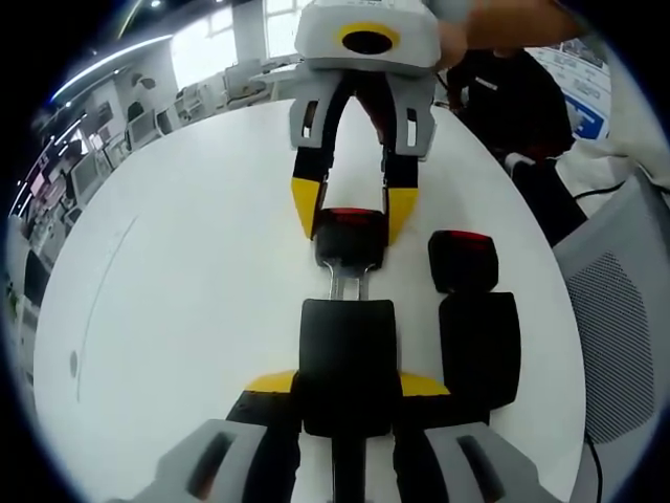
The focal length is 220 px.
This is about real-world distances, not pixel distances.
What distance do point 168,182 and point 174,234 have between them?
0.157 m

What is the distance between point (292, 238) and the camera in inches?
7.17

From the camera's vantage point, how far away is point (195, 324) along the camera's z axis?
140 millimetres

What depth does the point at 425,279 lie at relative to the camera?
6.28 inches

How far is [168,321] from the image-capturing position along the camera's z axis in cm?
13.9

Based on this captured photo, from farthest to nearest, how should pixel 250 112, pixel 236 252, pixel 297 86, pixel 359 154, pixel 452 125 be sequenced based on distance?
1. pixel 250 112
2. pixel 452 125
3. pixel 359 154
4. pixel 236 252
5. pixel 297 86

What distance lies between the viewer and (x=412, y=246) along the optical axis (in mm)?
176

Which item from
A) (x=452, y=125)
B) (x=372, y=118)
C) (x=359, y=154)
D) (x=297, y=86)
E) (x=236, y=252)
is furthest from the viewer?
(x=452, y=125)

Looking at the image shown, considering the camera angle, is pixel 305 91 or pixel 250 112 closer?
pixel 305 91

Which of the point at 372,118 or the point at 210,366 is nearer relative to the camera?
the point at 210,366

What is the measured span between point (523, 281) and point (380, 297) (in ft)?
0.469

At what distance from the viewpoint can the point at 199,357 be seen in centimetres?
12.6

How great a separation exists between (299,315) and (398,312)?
0.067 metres

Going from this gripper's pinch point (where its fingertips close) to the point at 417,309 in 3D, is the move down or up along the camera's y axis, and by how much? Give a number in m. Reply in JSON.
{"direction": "up", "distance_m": 0.029}

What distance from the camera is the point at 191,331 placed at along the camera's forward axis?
5.36 inches

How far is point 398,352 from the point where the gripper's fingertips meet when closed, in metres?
0.035

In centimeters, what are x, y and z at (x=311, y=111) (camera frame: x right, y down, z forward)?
(-2.2, -11.0, 12.6)

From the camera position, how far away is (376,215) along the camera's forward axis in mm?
161

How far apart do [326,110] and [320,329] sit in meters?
0.138

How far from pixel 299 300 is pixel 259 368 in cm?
5.5

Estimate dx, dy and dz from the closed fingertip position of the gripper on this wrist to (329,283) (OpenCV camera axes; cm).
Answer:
(-1.4, -4.7, 4.3)

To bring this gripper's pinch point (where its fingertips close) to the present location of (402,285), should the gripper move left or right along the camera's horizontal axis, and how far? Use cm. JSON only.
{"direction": "right", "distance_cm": 3.9}

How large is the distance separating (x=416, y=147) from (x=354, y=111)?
1.097 ft

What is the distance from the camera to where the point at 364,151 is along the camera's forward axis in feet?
0.865

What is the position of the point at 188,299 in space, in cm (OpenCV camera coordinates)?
(-12.9, 2.6, 15.1)

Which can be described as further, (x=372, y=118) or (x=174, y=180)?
(x=174, y=180)

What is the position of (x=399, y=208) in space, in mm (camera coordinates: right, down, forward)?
(40, -43, 150)
